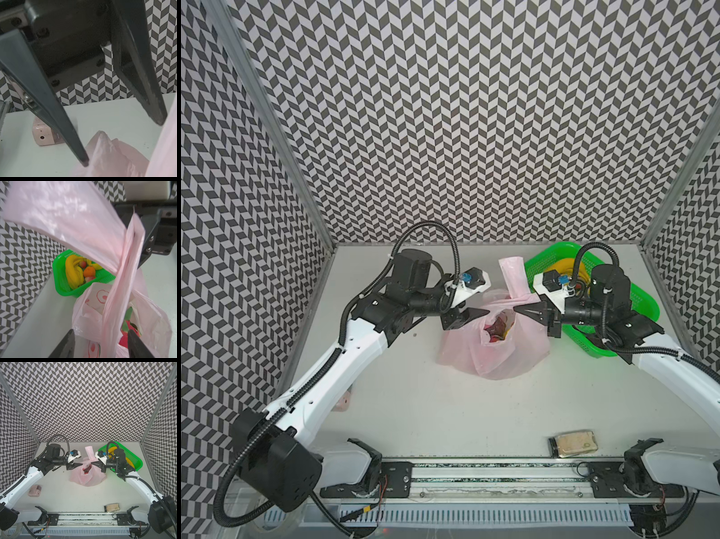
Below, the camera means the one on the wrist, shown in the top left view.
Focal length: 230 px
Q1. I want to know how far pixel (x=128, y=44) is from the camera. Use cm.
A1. The distance between the lens and pixel (x=128, y=44) is 14.4cm.

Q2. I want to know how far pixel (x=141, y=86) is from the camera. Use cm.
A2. The distance between the lens and pixel (x=141, y=86) is 14.6cm.

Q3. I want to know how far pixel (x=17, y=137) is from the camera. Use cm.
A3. The distance between the lens and pixel (x=17, y=137) is 61.8cm.

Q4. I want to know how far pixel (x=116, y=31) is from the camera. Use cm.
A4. The distance between the lens and pixel (x=116, y=31) is 15.8cm.

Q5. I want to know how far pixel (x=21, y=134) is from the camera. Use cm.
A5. The distance between the lens and pixel (x=21, y=134) is 62.8cm.

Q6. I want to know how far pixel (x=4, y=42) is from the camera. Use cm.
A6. The distance between the lens and pixel (x=4, y=42) is 13.7cm.

